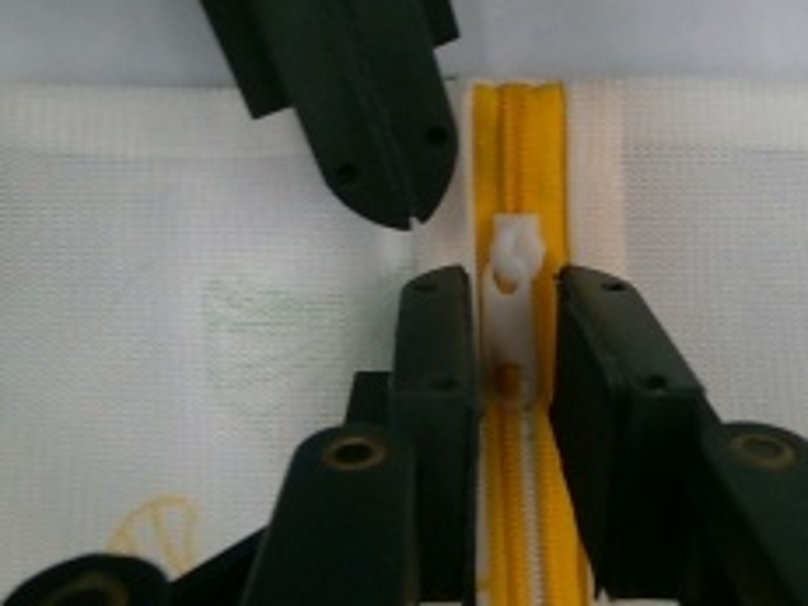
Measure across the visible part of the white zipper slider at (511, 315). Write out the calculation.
Real size ≈ 2.4 cm
Edges: (507, 396), (516, 215)
Apparent size = √((516 - 507)² + (396 - 215)²) = 181 px
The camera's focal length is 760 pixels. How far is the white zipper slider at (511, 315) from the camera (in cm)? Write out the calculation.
Distance = focal length × real size / apparent size = 760 × 2.4 / 181 = 10.1 cm
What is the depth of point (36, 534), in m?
0.11
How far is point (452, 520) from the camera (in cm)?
6.7
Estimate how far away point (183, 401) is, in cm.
10.9
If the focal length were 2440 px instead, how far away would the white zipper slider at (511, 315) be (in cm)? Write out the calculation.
Distance = focal length × real size / apparent size = 2440 × 2.4 / 181 = 32.4 cm
